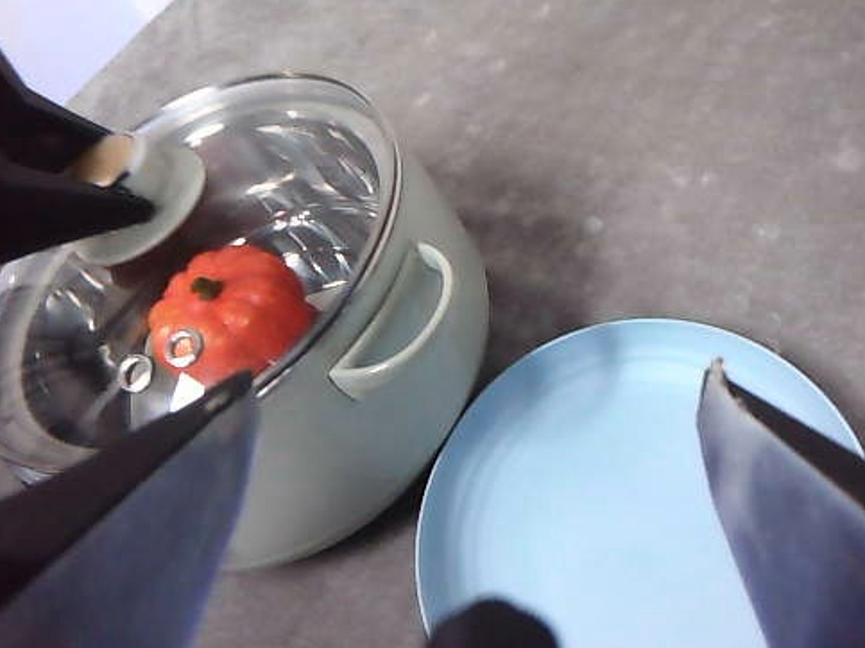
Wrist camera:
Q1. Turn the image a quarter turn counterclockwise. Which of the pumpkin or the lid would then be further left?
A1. the lid

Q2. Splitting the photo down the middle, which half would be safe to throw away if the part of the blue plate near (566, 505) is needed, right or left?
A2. left

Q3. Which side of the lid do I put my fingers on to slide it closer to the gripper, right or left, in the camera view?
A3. left

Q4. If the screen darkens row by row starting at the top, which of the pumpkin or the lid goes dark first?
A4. the lid

